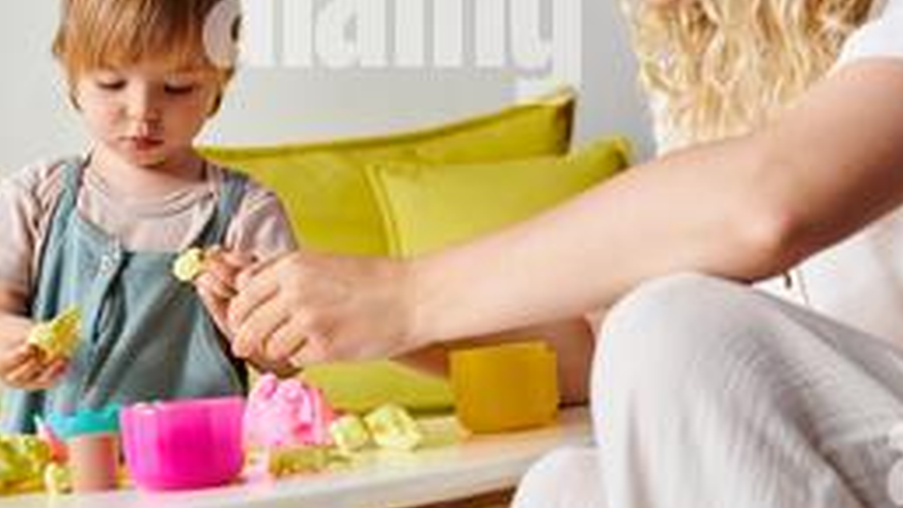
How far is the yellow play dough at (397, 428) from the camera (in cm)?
138.1
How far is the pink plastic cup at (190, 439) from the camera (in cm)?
122.5
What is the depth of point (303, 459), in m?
1.297
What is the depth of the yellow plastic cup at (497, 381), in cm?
142.5
